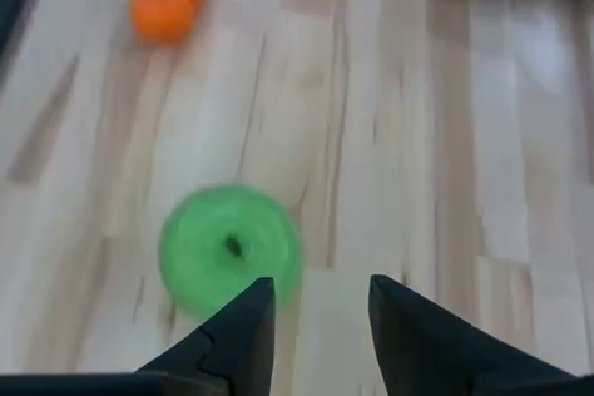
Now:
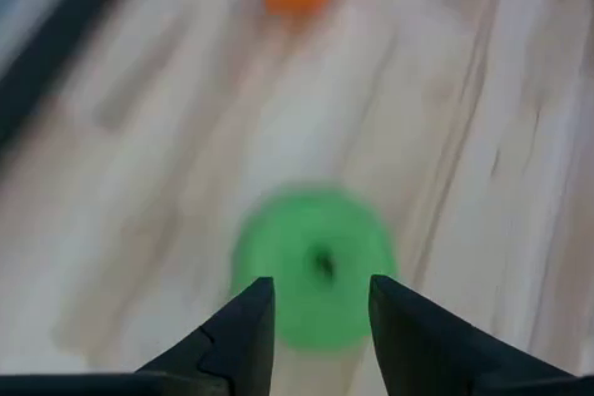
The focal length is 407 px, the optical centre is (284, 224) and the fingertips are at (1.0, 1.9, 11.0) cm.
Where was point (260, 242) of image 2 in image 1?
[179, 243]
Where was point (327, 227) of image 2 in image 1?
[239, 220]
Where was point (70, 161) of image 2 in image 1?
out of view
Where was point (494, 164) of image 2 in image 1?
[373, 135]
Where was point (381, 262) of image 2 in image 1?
[290, 244]
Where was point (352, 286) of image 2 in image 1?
[264, 268]
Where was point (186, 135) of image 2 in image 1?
[97, 169]
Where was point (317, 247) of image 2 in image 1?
[230, 239]
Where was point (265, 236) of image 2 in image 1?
[184, 238]
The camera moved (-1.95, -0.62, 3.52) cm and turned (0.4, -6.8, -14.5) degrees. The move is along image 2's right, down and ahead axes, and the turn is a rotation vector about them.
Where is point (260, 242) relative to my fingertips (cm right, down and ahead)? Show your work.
Same point in image 1: (179, 243)
Lens distortion: small
Corrected for the turn = (179, 243) rotated by (-0.4, 6.8, 14.5) degrees = (227, 225)
Shift in x = 227 − 260 = -33 px
Pixels from centre = 227 − 284 = -57 px
Depth = (focal length × move right − pixels from centre × move ahead) ÷ shift = (407 × (-1.95) − (-57) × 3.52) ÷ (-33) = (-793.65 − (-200.64)) ÷ (-33) = -593.01 ÷ (-33) = 18.0 cm
Right of the camera = (x − centre x) × depth ÷ focal length = (260 − 284) × 18.0 ÷ 407 = -1.1 cm
Down from the camera = (y − centre y) × depth ÷ focal length = (242 − 224) × 18.0 ÷ 407 = 0.8 cm
From the fingertips = (right, down, depth) − fingertips = (-1.1, 0.8, 18.0) − (1.0, 1.9, 11.0) = (-2.1, -1.1, 7.0) cm
Between the fingers? no
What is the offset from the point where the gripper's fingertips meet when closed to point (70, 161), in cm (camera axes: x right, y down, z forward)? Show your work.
Same point in image 1: out of view, so can't triangulate
Depth by eye ≈ 23.6 cm
Right of the camera = (x − centre x) × depth ÷ focal length = (70 − 284) × 23.6 ÷ 407 = -12.4 cm
Down from the camera = (y − centre y) × depth ÷ focal length = (161 − 224) × 23.6 ÷ 407 = -3.7 cm
From the fingertips = (right, down, depth) − fingertips = (-12.4, -3.7, 23.6) − (1.0, 1.9, 11.0) = (-13.4, -5.6, 12.6) cm
Between the fingers? no
